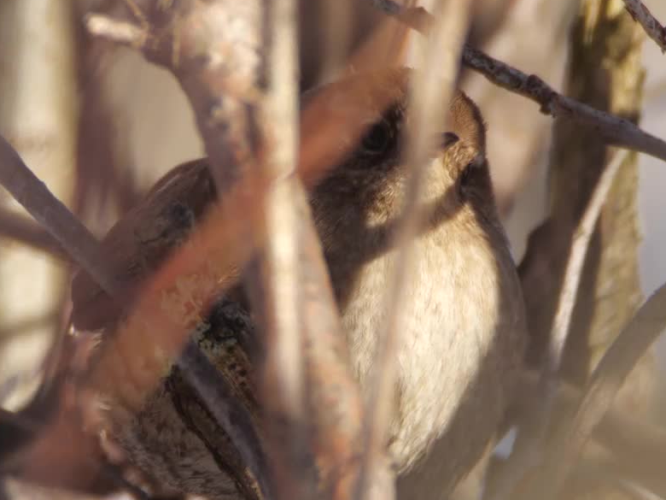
| the dry branch located at x=547, y=373 to the bird located at x=360, y=265 dist | 33 mm |
| depth to the dry branch located at x=547, y=373 | 252 mm |
| closest between the spot at x=538, y=162 and the bird | the bird |
| camera depth of the spot at x=62, y=344 | 268 mm |
